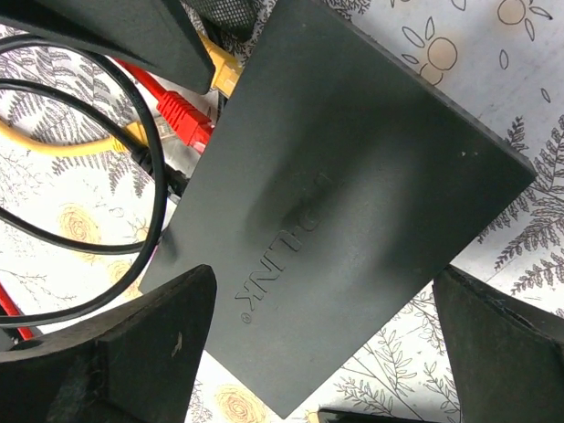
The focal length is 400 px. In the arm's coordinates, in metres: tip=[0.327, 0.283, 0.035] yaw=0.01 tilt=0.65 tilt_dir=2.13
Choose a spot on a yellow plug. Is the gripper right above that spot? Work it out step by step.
Yellow plug: pixel (226, 64)
Where the gripper would land: (328, 266)
Offset right in the picture ≈ -0.044 m
Offset up in the picture ≈ 0.074 m
Picture right, in the arm's axes = (cos(yaw), sin(yaw)) = (cos(0.01), sin(0.01)) = (1.000, 0.010)
Picture up, in the arm's axes = (-sin(yaw), cos(yaw)) = (-0.010, 1.000)
Move = offset right × picture right + offset up × picture up = -0.044 × (1.000, 0.010) + 0.074 × (-0.010, 1.000) = (-0.045, 0.074) m
Goal = tip + move = (0.327, 0.283) + (-0.045, 0.074) = (0.282, 0.357) m
Distance to move = √((-0.045)² + 0.074²) = 0.087 m
Lined up (within 0.02 m)? 0.087 ≥ 0.02, so no
